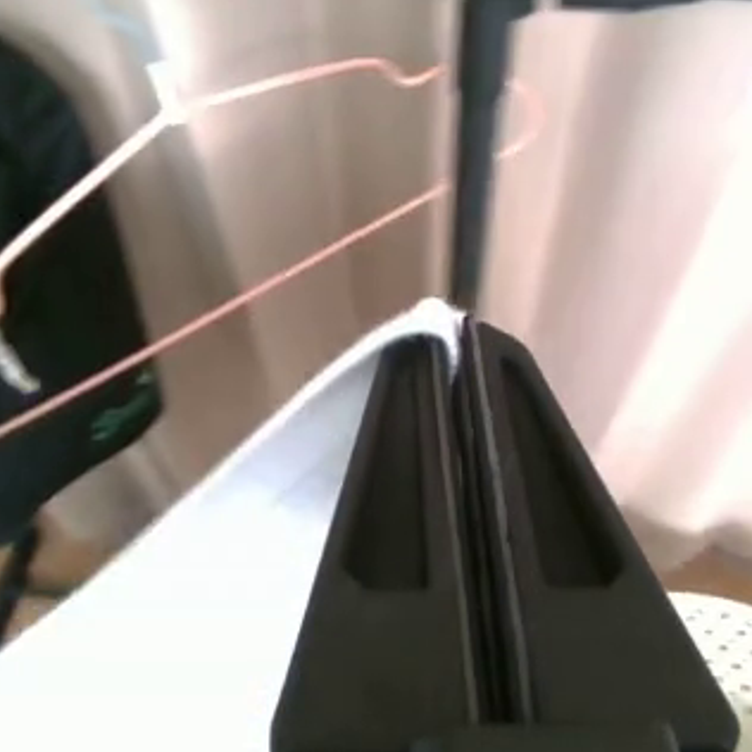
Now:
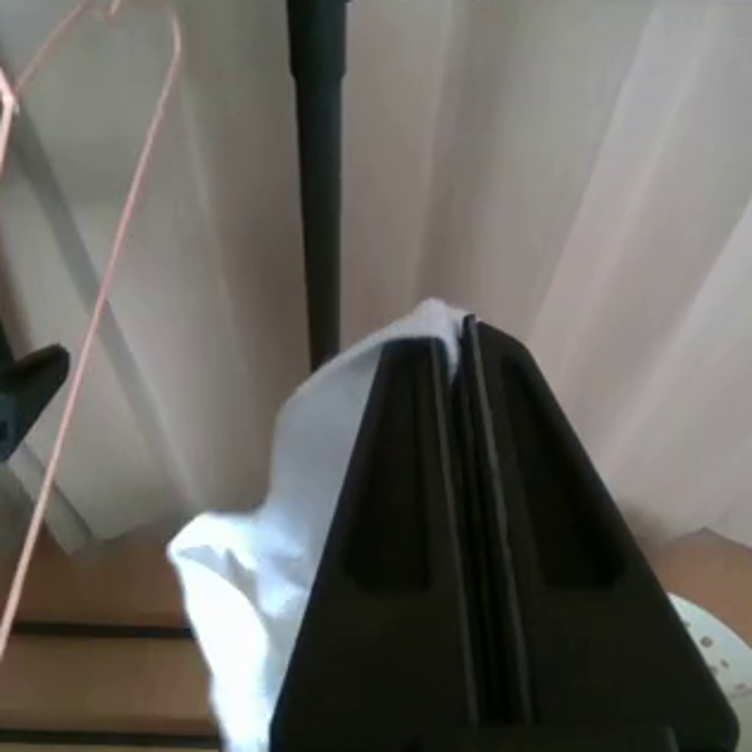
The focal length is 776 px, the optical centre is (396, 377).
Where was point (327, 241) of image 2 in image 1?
[473, 250]
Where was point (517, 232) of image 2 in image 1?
[645, 242]
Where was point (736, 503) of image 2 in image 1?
out of view
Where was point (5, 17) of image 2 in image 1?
[169, 34]
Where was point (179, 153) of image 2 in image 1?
[315, 160]
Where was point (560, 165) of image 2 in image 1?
[695, 175]
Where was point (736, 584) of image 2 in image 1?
out of view
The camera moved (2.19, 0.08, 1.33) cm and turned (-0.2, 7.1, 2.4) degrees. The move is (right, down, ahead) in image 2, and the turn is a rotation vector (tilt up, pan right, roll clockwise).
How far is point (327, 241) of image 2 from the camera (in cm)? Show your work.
In image 1: (473, 250)
Lens distortion: small
Without the rotation = (473, 250) rotated by (0.2, -7.1, -2.4) degrees = (371, 247)
Parallax in x = 371 - 327 = 44 px
Pixels from centre = 371 - 396 = -25 px
Depth = (focal length × move right - pixels from centre × move ahead) / parallax = (776 × 2.19 - (-25) × 1.33) / 44 = (1699.44 - (-33.25)) / 44 = 1732.69 / 44 = 39.4 cm
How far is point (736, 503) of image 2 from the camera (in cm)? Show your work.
In image 1: out of view, so can't triangulate
Estimated depth ≈ 120.7 cm
